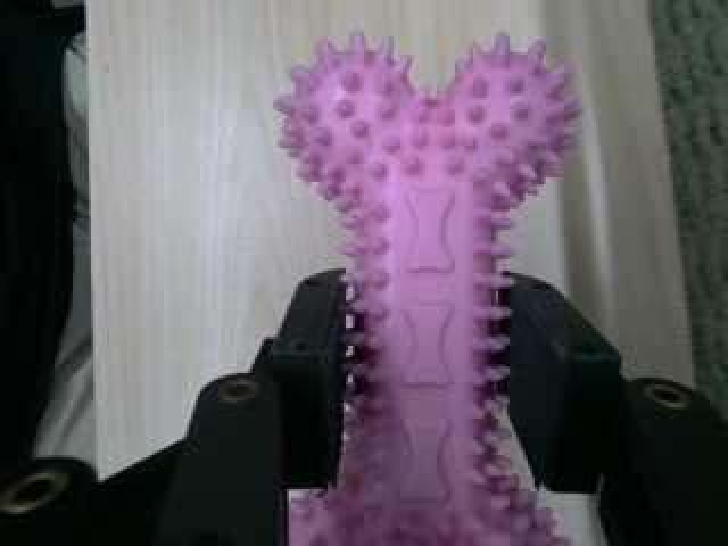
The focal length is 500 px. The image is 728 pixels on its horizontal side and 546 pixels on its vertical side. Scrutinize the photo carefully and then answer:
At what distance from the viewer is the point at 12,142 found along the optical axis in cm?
28.4

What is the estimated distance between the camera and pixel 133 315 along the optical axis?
19.9cm

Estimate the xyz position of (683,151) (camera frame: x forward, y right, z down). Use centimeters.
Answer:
(18.1, 11.9, -4.5)

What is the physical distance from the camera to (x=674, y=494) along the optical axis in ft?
0.156

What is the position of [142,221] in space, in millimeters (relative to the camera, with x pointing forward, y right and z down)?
(203, -91, -21)

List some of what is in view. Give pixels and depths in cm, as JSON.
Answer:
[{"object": "pink bone toy", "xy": [426, 283], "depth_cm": 7.6}]

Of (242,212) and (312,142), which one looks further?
(242,212)

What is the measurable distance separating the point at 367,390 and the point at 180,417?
5.55 inches

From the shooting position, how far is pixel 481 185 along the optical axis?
76 mm

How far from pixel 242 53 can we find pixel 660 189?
179 mm

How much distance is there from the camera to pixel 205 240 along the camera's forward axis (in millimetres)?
201

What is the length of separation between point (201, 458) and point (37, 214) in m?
0.283

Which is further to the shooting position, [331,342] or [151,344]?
[151,344]

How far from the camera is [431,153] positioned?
7.6cm

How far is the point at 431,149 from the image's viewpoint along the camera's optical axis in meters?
0.076

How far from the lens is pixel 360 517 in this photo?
0.247 ft

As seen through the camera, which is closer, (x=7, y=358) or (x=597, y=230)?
(x=597, y=230)
